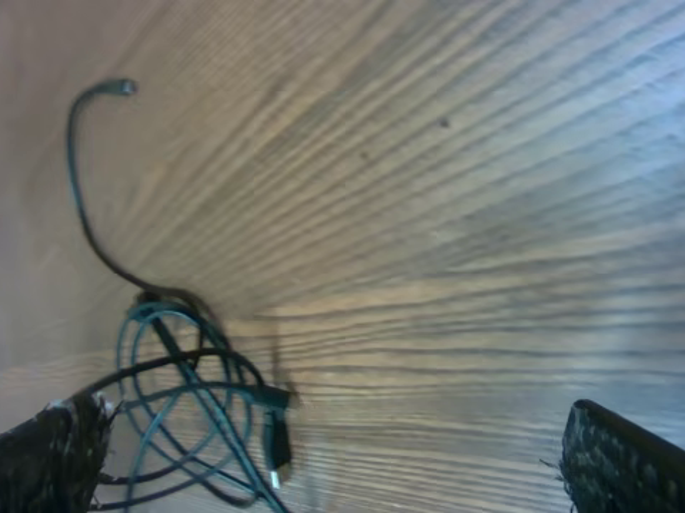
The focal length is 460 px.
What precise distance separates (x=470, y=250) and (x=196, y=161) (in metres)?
0.196

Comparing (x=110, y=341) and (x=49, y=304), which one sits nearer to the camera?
(x=110, y=341)

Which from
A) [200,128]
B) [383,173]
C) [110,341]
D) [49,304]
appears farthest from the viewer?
[49,304]

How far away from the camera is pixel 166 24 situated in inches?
11.81

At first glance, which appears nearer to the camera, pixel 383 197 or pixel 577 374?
pixel 577 374

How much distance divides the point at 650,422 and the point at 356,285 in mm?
133

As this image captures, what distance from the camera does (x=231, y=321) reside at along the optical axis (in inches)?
12.25

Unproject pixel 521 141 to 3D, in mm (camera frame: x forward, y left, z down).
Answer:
(174, -67, -43)

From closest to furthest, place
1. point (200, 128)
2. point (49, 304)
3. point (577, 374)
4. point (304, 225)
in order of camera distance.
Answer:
point (577, 374) < point (304, 225) < point (200, 128) < point (49, 304)

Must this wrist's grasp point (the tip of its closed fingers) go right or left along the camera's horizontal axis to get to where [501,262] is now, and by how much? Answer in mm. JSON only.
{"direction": "right", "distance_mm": 65}

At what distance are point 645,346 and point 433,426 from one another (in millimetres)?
101

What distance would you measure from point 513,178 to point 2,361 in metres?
0.832

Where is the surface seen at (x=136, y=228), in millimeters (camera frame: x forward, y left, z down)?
(373, 166, -23)

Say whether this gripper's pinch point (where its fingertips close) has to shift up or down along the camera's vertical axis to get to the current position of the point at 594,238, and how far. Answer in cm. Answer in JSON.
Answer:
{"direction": "up", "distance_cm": 4.1}

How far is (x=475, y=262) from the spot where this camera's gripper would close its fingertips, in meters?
0.118

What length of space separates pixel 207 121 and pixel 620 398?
261 mm

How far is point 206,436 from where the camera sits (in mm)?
357

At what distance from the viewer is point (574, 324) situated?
0.173 m

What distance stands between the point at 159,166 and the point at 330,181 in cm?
16.4

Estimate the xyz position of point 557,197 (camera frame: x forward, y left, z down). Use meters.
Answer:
(0.169, -0.079, -0.022)

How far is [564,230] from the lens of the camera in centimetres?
17.0

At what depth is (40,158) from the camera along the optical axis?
47.6 cm

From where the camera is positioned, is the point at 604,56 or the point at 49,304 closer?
the point at 604,56

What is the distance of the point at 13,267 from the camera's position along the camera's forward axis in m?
0.601

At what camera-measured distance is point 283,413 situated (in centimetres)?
29.1

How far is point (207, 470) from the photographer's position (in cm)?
36.7

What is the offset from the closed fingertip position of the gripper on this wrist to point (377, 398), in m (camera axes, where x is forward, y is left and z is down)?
(0.146, -0.019, 0.040)
